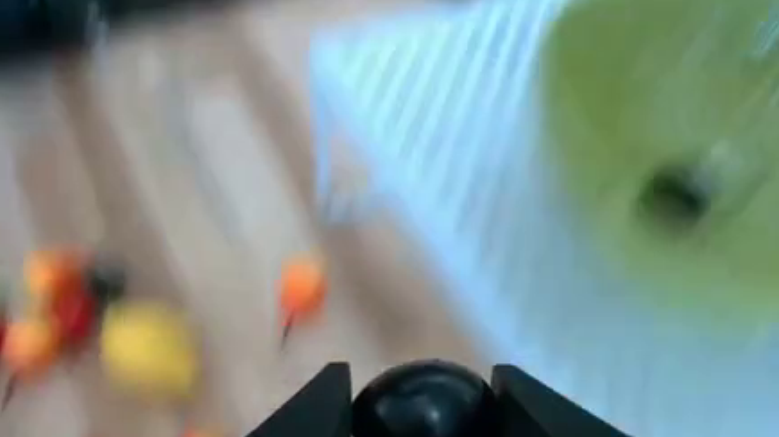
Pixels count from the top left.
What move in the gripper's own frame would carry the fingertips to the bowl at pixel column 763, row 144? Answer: Right: 15.2 cm; up: 2.8 cm; forward: 14.8 cm.
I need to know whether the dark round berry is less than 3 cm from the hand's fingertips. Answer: Yes.
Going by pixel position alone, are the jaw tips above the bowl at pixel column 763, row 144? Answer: No.
